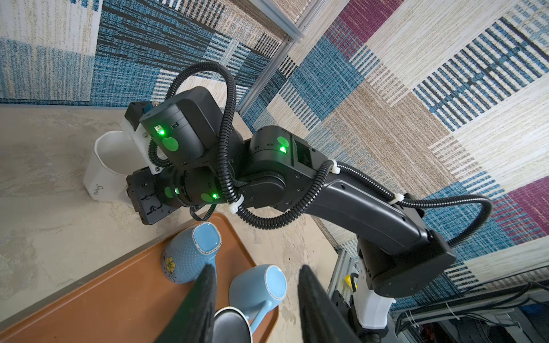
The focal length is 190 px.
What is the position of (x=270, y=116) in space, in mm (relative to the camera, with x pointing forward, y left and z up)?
(858, -32, 205)

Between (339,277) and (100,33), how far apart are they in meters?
0.89

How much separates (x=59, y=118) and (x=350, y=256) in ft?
3.18

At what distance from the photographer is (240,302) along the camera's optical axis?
371 mm

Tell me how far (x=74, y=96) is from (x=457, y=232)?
1.09 meters

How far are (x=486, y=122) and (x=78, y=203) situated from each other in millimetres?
949

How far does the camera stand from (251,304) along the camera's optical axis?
13.99 inches

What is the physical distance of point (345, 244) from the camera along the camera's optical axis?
790 millimetres

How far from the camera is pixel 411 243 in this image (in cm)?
24.1

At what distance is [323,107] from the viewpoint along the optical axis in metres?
0.73

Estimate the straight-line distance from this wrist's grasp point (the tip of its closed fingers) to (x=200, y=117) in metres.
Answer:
0.14

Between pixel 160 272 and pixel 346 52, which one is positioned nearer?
pixel 160 272

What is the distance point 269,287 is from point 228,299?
0.11 metres

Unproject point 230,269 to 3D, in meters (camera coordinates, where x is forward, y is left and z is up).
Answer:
(0.432, 0.074, -0.217)

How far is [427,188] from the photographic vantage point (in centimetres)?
60.9

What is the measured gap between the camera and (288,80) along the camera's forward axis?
0.78 metres

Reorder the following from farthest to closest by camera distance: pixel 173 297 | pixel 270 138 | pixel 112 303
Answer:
pixel 173 297, pixel 112 303, pixel 270 138

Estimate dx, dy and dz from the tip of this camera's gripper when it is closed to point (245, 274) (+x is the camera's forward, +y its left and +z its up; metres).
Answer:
(0.300, 0.036, -0.158)

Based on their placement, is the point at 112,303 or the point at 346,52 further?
the point at 346,52

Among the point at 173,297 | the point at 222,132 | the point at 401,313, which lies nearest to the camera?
the point at 222,132

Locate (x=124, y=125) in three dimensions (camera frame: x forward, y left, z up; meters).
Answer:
(0.264, 0.190, 0.051)

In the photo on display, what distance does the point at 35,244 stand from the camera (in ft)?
0.89

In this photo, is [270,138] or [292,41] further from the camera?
[292,41]

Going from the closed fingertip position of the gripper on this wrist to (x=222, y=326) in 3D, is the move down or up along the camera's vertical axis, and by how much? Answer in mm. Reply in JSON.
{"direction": "down", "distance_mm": 162}

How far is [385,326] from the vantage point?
41.3 centimetres

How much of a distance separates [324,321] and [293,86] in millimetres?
800

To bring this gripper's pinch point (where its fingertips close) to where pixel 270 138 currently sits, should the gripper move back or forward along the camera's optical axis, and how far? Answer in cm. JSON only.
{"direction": "forward", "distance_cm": 11.6}
